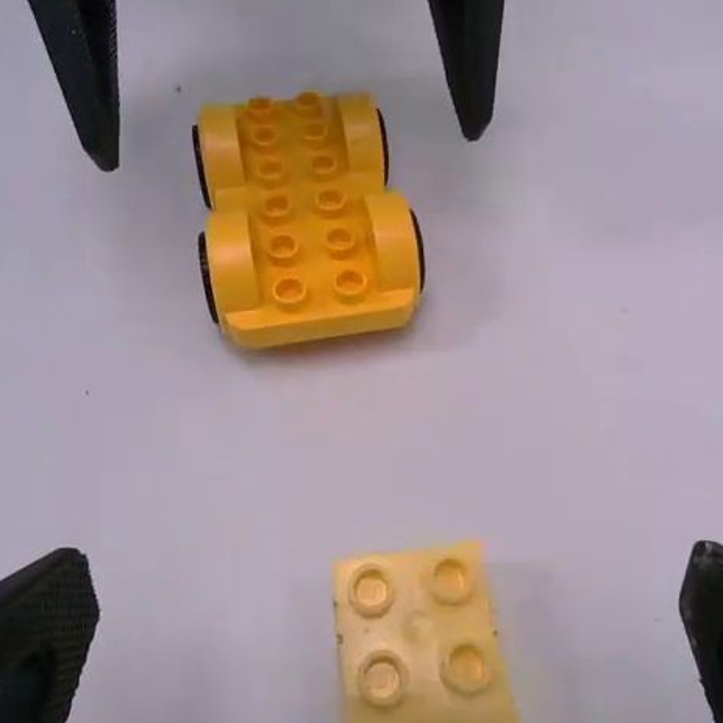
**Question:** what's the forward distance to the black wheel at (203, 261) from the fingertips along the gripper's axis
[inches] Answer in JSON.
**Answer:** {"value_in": 3.5}

